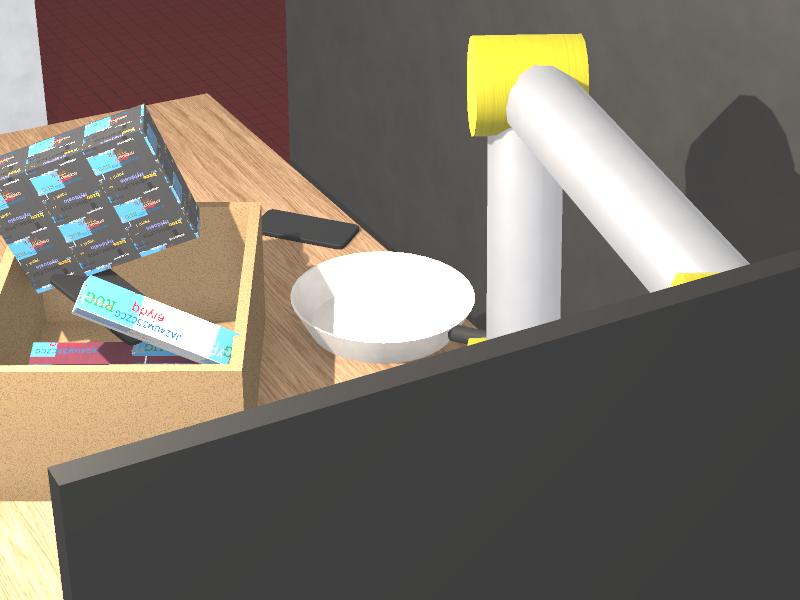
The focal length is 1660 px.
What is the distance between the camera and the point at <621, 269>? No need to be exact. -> 212cm.
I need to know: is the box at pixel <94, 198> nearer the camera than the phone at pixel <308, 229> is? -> Yes.
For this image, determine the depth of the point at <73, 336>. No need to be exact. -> 214cm.
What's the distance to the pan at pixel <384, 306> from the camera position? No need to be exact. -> 221cm.
